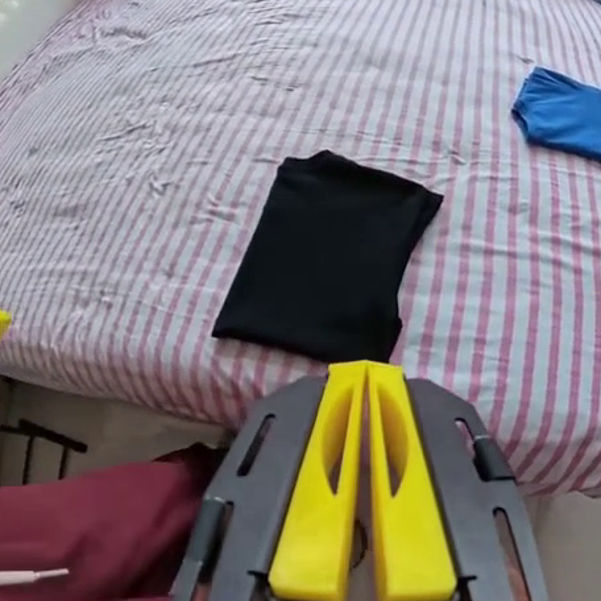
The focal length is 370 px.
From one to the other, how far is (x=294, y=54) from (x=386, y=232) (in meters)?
0.608

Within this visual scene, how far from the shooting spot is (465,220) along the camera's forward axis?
0.544 meters

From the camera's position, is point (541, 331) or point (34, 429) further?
point (34, 429)

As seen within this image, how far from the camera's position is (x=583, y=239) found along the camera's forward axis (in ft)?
1.576

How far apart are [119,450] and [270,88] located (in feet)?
3.897

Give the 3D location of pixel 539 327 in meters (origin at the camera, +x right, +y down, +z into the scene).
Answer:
(0.330, 0.027, 0.444)

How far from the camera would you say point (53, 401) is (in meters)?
1.294

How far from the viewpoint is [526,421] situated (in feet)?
1.320

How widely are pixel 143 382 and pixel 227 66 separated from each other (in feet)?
2.604

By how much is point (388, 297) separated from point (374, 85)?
524mm

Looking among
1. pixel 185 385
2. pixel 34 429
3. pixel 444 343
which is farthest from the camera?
pixel 34 429

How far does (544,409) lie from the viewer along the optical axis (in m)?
0.399

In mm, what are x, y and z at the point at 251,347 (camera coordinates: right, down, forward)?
(-71, 65, 525)

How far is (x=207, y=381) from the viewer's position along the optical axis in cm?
53.2

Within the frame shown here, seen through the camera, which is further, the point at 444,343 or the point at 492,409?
the point at 444,343

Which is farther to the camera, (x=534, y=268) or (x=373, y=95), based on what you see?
(x=373, y=95)

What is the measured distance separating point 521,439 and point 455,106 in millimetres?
637

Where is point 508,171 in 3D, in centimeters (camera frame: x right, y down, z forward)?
(34.8, -23.8, 56.7)

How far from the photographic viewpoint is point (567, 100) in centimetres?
59.2

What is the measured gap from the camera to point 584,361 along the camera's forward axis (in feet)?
1.346

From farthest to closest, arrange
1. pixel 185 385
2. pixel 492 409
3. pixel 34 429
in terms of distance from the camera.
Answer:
1. pixel 34 429
2. pixel 185 385
3. pixel 492 409

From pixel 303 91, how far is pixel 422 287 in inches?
20.95

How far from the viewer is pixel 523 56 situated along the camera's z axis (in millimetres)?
709
